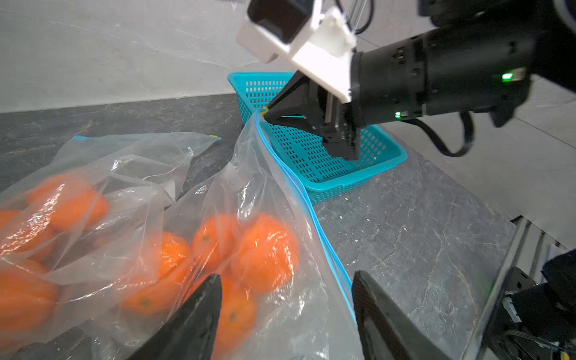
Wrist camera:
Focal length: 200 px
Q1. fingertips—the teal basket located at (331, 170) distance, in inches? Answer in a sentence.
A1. Measured at the fingertips, my distance to the teal basket located at (331, 170) is 15.1 inches.

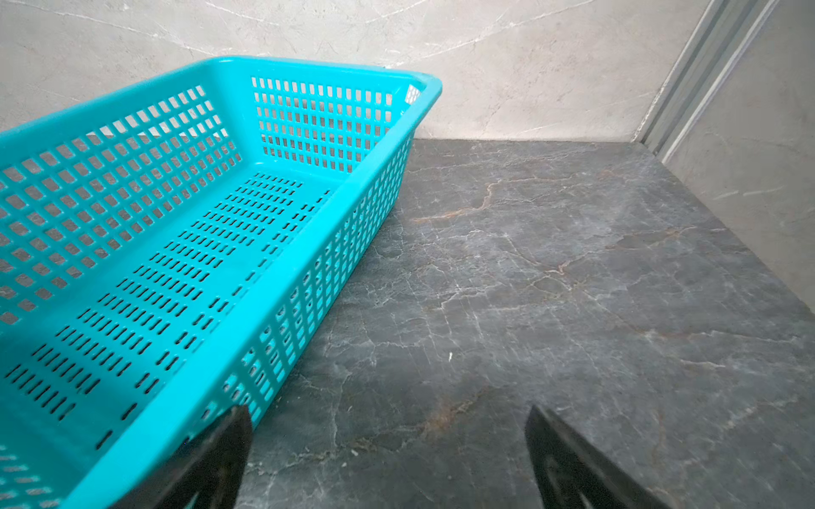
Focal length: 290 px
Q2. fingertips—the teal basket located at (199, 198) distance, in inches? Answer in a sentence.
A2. Measured at the fingertips, my distance to the teal basket located at (199, 198) is 12.1 inches.

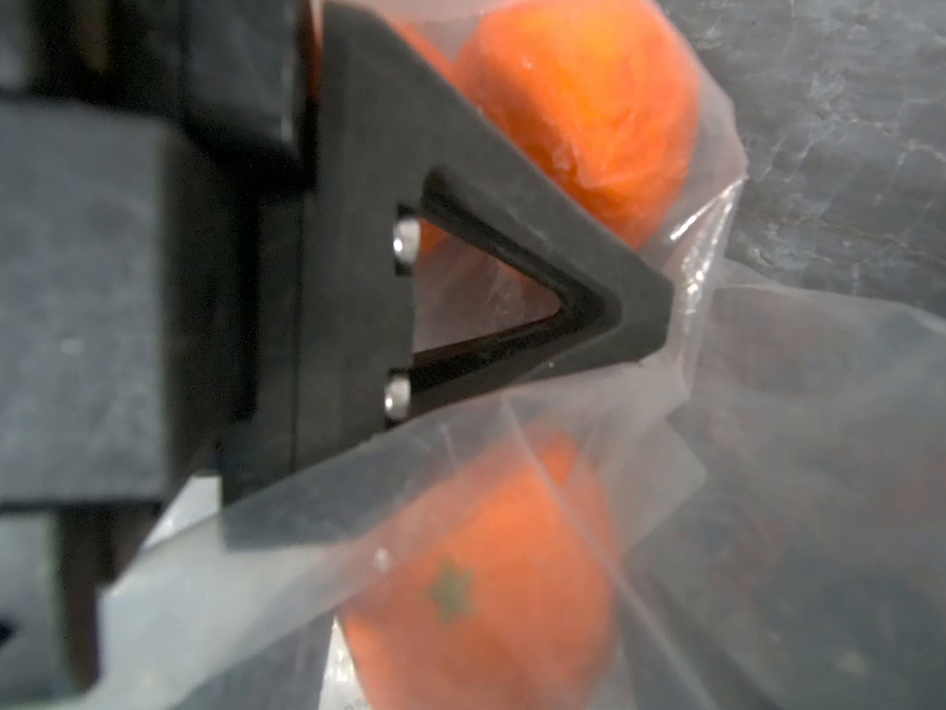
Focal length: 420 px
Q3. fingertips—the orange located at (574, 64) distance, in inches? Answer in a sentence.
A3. Measured at the fingertips, my distance to the orange located at (574, 64) is 4.3 inches.

